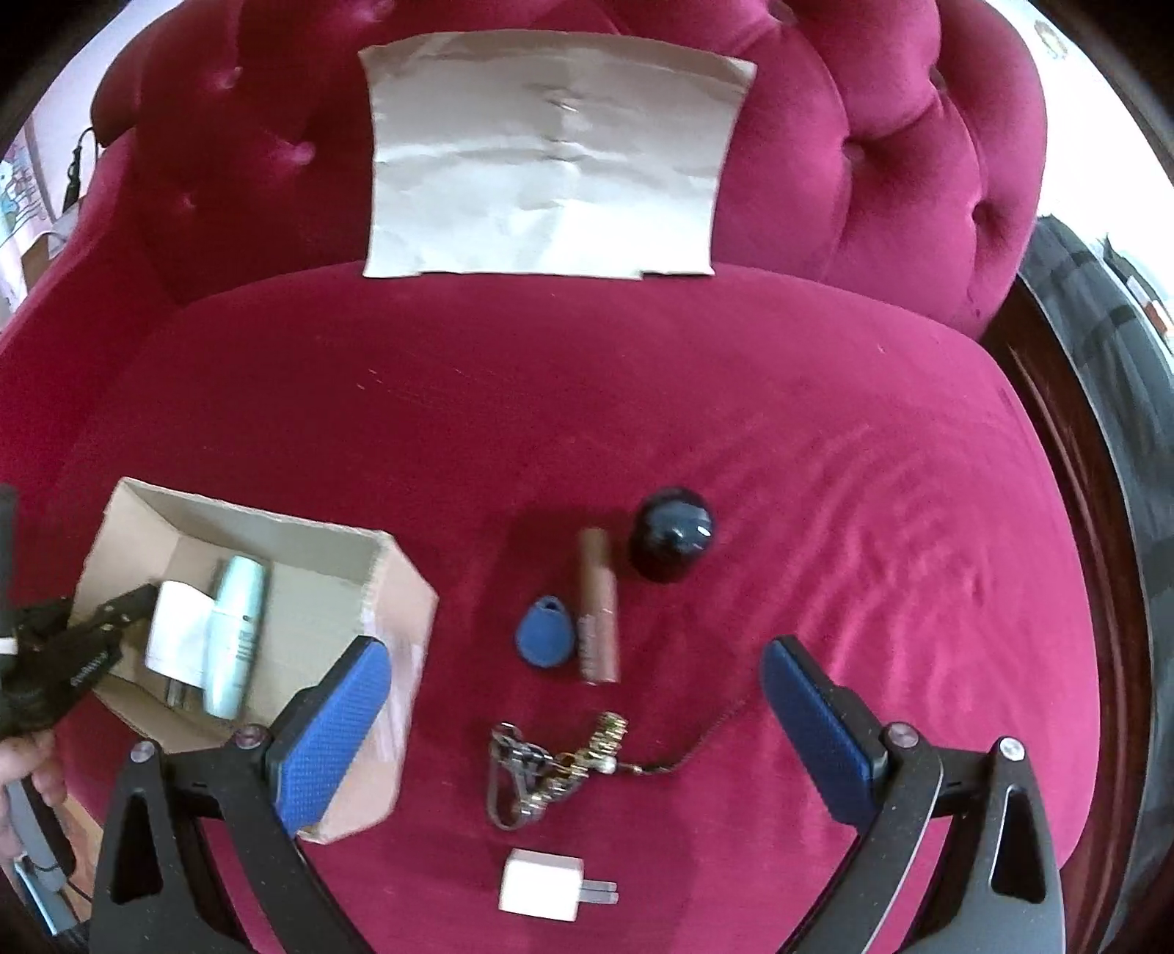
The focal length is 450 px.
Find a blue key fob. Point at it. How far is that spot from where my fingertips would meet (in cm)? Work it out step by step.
Where the fingertips would meet: at (583, 632), depth ≈ 12.9 cm
Blue key fob: at (541, 630), depth ≈ 20.8 cm
Ahead = object depth - fingertip depth = 20.8 - 12.9 = 7.9 cm
Right of the fingertips ≈ -1.9 cm
Down from the fingertips ≈ 2.1 cm
Straight-line distance = √(ahead² + right² + down²) = √(7.9² + (-1.9)² + 2.1²) = 8.4 cm
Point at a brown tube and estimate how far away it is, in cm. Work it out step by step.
Position in the image: (596, 605)
Edges: (596, 527), (599, 684)
Size in the image = √((599 - 596)² + (684 - 527)²) = 157 px
True size ≈ 7.4 cm
Distance = focal length × true size / size in the image = 450 × 7.4 / 157 = 21.2 cm
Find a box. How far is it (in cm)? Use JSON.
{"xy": [400, 579], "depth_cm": 16.8}
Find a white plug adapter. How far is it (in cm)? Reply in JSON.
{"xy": [543, 885], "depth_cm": 13.4}
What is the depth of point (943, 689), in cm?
19.1
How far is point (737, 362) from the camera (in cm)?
29.4
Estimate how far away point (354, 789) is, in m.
0.13
